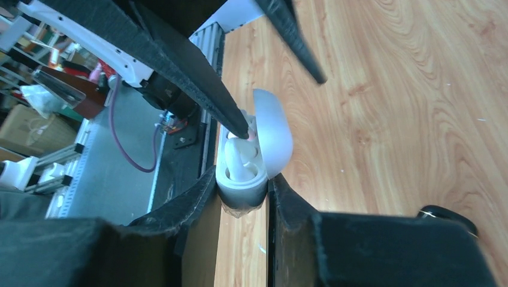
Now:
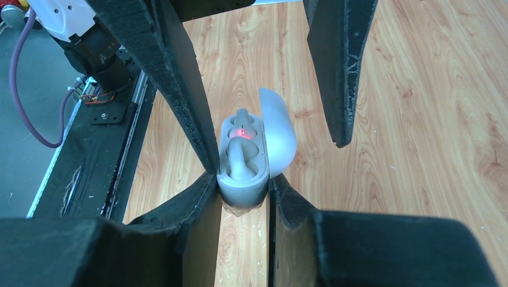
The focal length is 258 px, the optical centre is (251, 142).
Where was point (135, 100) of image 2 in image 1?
[203, 121]
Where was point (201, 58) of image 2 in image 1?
[251, 67]
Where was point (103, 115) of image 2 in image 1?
[181, 139]
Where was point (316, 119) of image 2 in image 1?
[372, 91]
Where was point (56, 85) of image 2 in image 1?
[148, 126]
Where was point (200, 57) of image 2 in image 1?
[249, 66]
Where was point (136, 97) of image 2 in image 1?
[204, 117]
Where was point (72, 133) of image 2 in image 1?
[163, 159]
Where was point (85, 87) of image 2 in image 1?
[167, 121]
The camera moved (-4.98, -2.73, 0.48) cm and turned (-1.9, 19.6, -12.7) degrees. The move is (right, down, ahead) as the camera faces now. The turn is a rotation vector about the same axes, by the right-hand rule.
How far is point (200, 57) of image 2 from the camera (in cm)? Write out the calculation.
Match in image 1: (249, 66)
Lens distortion: small
Corrected for the turn = (249, 66) rotated by (1.9, -19.6, 12.7) degrees = (177, 44)
Parallax in x = 177 − 200 = -23 px
Pixels from centre = 177 − 251 = -74 px
Depth = (focal length × move right − pixels from centre × move ahead) ÷ parallax = (258 × (-4.98) − (-74) × 0.48) ÷ (-23) = (-1284.84 − (-35.52)) ÷ (-23) = -1249.32 ÷ (-23) = 54.3 cm
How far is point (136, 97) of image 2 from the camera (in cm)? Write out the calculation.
Match in image 1: (204, 117)
Lens distortion: small
Corrected for the turn = (204, 117) rotated by (1.9, -19.6, 12.7) degrees = (112, 83)
Parallax in x = 112 − 136 = -24 px
Pixels from centre = 112 − 251 = -139 px
Depth = (focal length × move right − pixels from centre × move ahead) ÷ parallax = (258 × (-4.98) − (-139) × 0.48) ÷ (-24) = (-1284.84 − (-66.72)) ÷ (-24) = -1218.12 ÷ (-24) = 50.8 cm
